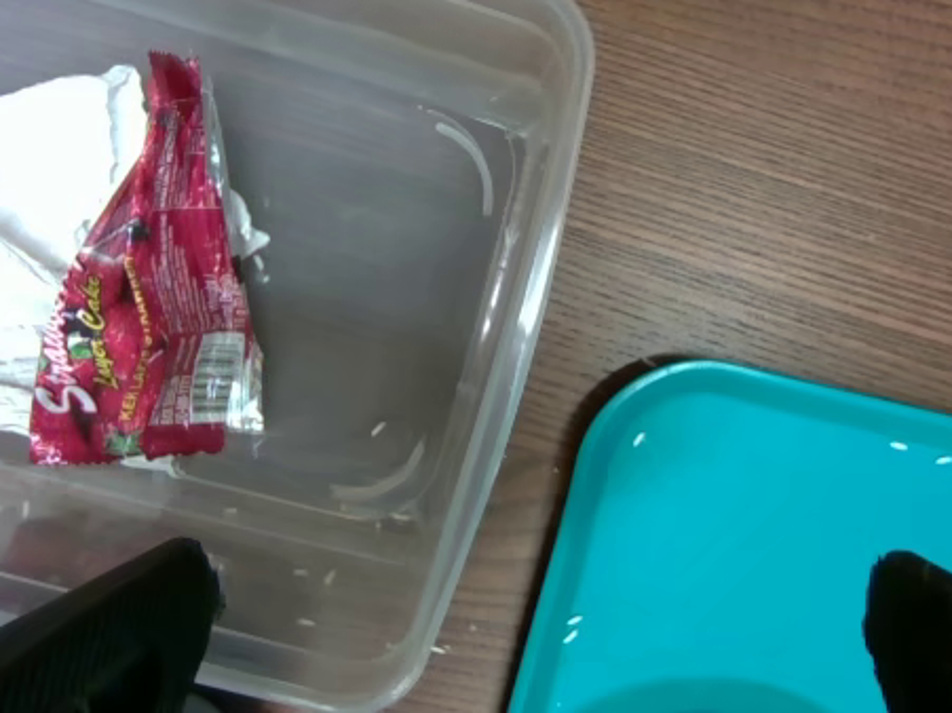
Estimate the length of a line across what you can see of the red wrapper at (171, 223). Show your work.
Real size: about 12.9 cm
Endpoints: (136, 454), (196, 67)
Size in pixels = sqrt((196 - 136)^2 + (454 - 67)^2) = 392 px
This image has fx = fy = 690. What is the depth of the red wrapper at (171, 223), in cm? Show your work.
Depth = focal length * real size / size in pixels = 690 * 12.9 / 392 = 22.7 cm
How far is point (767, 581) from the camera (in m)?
0.274
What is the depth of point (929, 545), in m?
0.275
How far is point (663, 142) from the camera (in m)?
0.268
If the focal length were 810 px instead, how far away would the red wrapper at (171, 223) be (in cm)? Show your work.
Depth = focal length * real size / size in pixels = 810 * 12.9 / 392 = 26.7 cm
